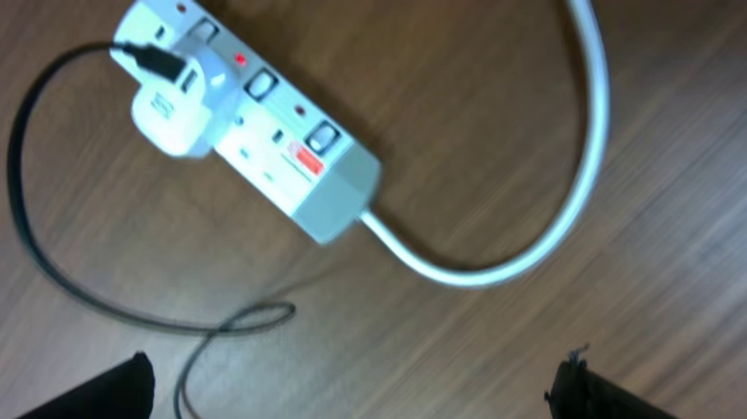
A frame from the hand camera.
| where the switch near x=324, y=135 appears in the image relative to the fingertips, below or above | above |
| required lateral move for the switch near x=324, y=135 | left |
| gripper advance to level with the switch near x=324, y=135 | 19 cm |
